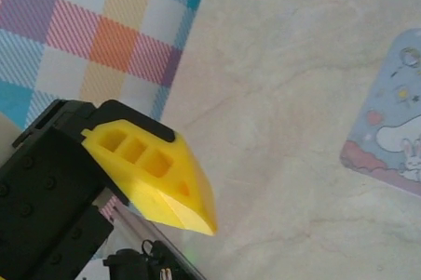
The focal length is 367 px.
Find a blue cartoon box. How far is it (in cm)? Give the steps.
Location: (415, 120)
Endpoints: (400, 33), (400, 188)
Apparent size = 188 - 33 = 155 px
True size ~ 13.6 cm
Depth = focal length * true size / apparent size = 367 * 13.6 / 155 = 32.2 cm
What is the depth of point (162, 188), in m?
0.136
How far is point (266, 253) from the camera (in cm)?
49.7
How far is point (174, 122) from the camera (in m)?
0.738
